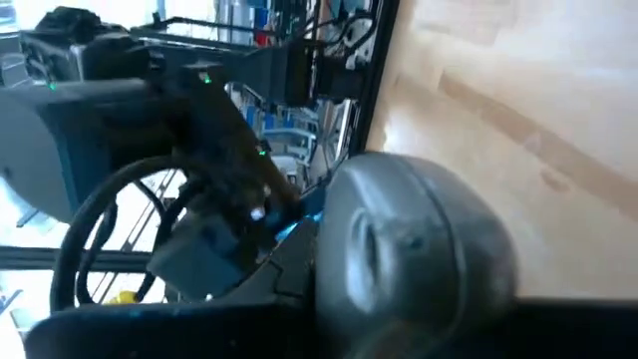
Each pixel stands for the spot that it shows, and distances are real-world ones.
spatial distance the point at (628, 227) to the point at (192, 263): 198 millimeters
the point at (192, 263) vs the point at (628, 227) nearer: the point at (628, 227)
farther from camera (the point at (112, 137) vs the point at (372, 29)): the point at (372, 29)
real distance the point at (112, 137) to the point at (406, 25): 343 millimeters
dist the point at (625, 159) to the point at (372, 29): 350 millimeters
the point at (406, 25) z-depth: 376 millimeters
